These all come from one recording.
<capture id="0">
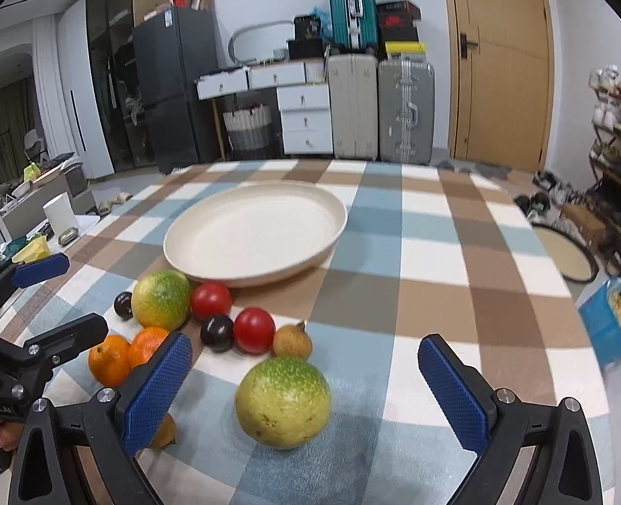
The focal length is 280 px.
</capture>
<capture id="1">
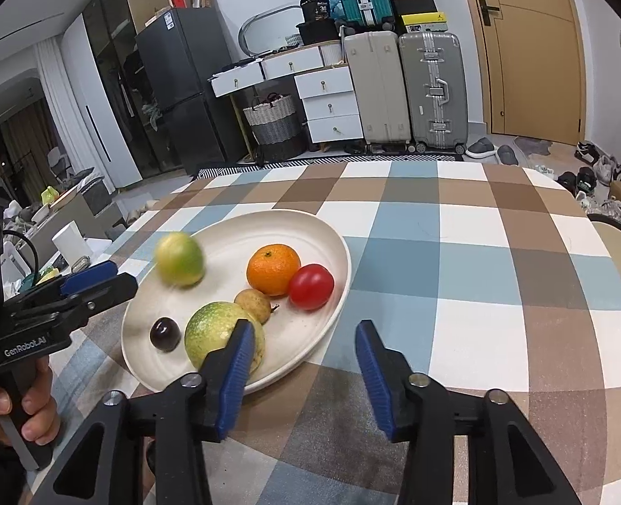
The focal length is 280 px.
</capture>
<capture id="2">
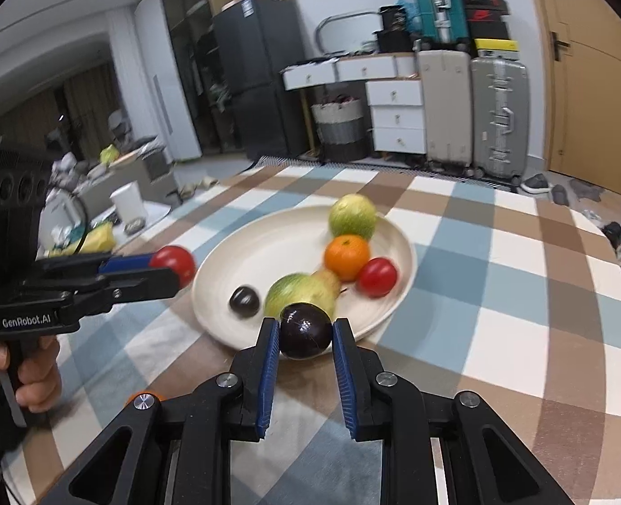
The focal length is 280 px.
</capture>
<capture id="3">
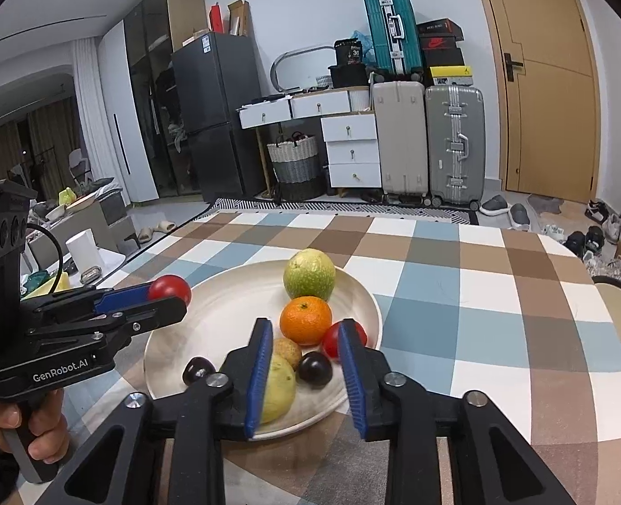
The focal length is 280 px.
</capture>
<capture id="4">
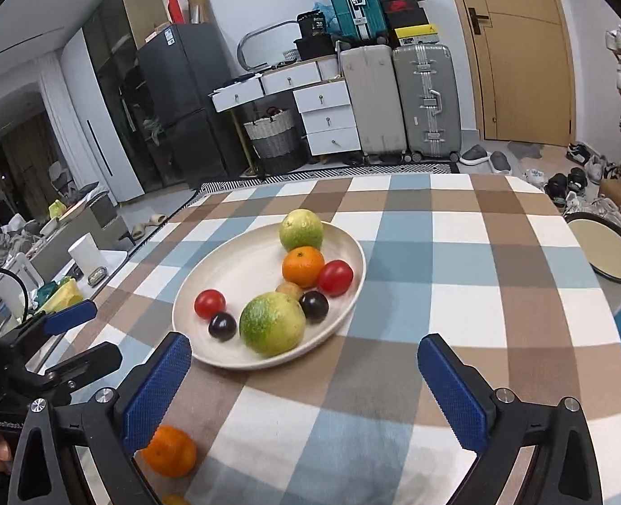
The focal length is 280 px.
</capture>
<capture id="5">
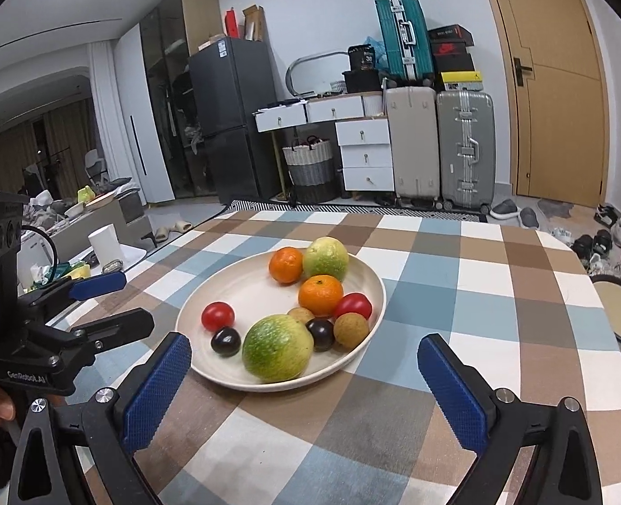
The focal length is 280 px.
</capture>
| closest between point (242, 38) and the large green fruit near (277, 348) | The large green fruit near (277, 348). |
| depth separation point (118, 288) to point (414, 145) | 1.274 meters. |
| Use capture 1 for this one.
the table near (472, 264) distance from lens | 0.192 meters. |
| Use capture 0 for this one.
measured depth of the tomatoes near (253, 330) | 0.167 meters. |
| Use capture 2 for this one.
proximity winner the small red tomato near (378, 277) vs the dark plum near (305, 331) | The dark plum. |
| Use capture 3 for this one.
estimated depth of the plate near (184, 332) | 0.240 meters. |
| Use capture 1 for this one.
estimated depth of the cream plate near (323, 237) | 0.233 meters. |
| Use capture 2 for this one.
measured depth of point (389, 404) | 0.070 meters. |
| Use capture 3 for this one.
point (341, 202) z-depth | 1.809 meters. |
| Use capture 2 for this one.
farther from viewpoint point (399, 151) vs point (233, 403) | Point (399, 151). |
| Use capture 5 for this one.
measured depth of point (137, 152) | 2.802 meters. |
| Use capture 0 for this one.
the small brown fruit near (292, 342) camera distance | 0.162 meters. |
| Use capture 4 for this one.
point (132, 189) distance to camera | 2.712 meters. |
